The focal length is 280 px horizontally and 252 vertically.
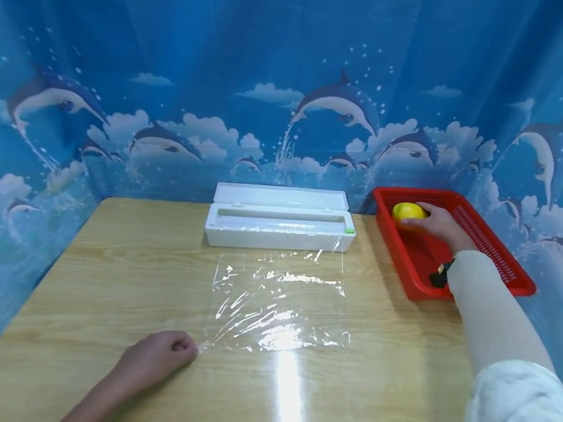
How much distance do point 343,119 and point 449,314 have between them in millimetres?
521

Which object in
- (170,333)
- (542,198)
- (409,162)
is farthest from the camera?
(409,162)

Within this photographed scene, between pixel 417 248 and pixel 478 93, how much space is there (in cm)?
42.9

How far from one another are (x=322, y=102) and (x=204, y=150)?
0.965 ft

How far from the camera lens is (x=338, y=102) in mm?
572

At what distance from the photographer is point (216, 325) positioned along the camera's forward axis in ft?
1.745

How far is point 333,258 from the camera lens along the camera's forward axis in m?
0.659

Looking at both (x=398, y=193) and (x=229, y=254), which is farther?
(x=398, y=193)

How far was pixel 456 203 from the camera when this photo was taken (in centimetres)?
75.1

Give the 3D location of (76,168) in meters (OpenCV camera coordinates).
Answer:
(-0.452, -0.104, 0.638)

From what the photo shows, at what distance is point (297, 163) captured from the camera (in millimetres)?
680

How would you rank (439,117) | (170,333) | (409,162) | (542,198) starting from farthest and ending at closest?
1. (409,162)
2. (439,117)
3. (542,198)
4. (170,333)

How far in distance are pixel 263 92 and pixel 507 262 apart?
673mm

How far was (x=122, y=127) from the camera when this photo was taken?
2.038 feet

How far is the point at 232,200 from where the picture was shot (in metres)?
0.677

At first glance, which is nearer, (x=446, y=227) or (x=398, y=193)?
(x=446, y=227)

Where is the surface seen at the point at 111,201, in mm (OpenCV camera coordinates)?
(-444, -26, 750)

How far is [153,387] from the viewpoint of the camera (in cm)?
44.1

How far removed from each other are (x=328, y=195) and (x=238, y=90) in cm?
34.8

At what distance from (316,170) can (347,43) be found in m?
0.297

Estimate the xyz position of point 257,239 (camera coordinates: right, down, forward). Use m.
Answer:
(-0.056, 0.073, 0.642)

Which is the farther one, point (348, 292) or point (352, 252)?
point (352, 252)

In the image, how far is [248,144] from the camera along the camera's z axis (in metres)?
0.648
